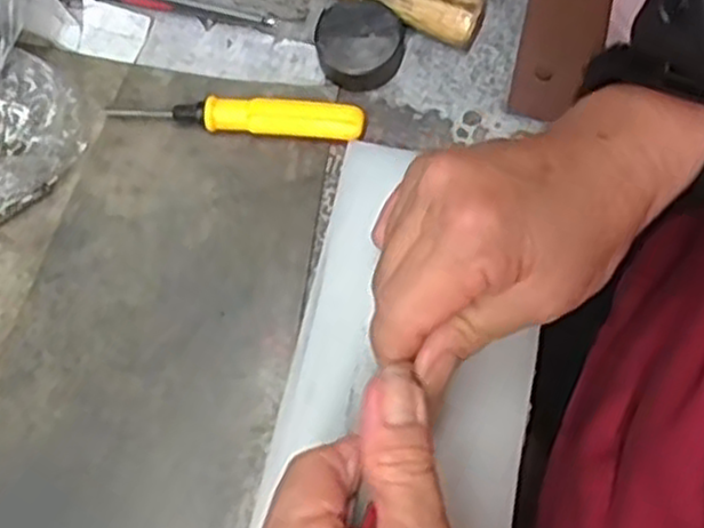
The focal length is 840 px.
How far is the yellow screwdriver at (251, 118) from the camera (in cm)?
37.2
